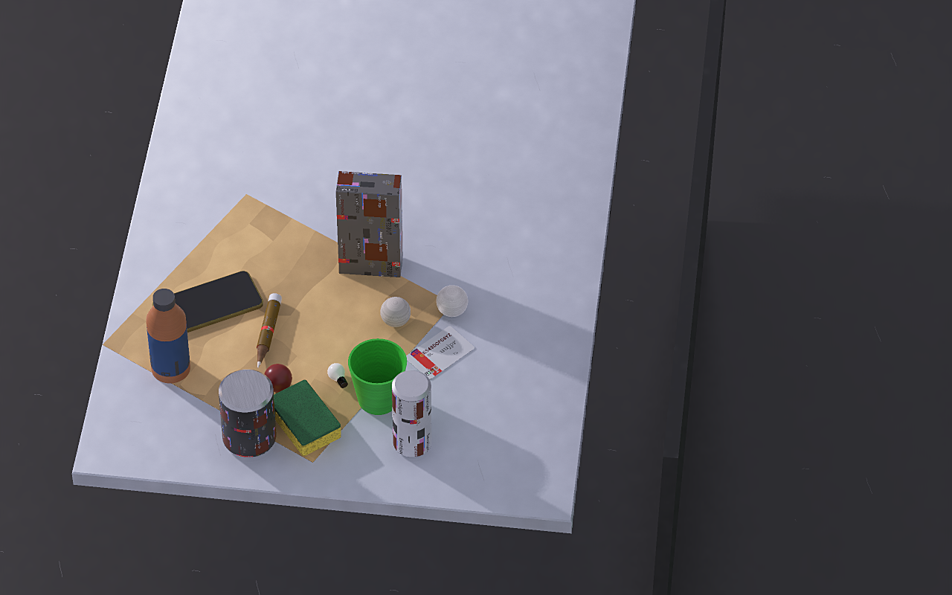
Order point (x=858, y=359) and the bottle seen at (x=167, y=338) by distance to the camera: which is closest?
Answer: bottle seen at (x=167, y=338)
Give the depth of the cup seen at (x=375, y=373) relative to the camera. Use metres. Just the number.
Answer: 4.90
If you measured straight from point (x=403, y=438) to point (x=764, y=94) with a ruler, what would you get? Use metres. Just the number.
Answer: 1.56
What's the distance to the sponge seen at (x=305, y=418) from the camera position? Use metres. Just the number.
Answer: 4.84
